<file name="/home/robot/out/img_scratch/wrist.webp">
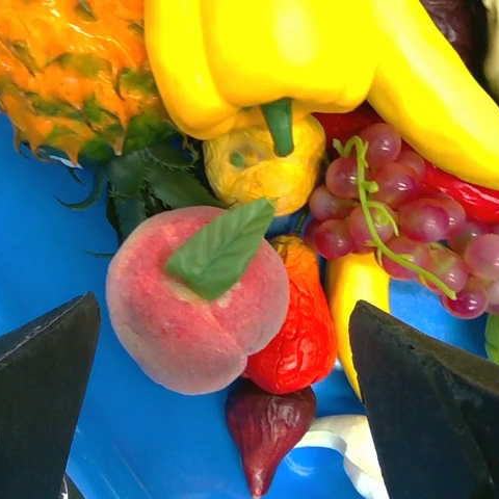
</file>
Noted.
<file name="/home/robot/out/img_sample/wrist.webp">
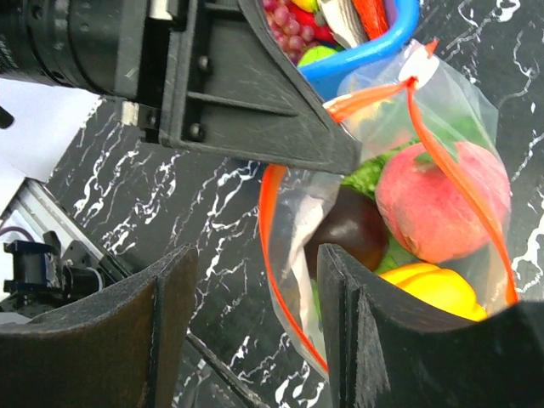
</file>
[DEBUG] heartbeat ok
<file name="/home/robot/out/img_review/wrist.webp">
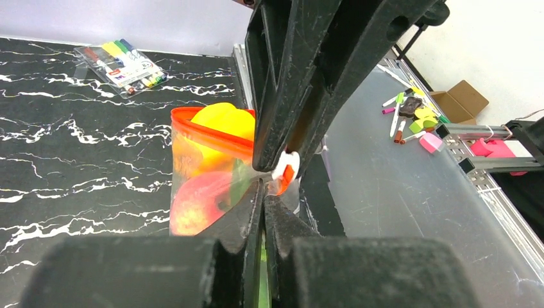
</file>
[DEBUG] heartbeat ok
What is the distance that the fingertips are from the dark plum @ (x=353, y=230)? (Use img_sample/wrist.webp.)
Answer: It measures 86 mm.
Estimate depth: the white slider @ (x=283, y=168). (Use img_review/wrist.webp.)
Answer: The depth is 130 mm.
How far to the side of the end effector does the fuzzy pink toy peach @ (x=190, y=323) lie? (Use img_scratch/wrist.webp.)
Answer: Estimate: 11 mm left.
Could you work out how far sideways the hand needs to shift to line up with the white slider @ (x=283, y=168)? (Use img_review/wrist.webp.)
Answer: Should be 10 mm right.
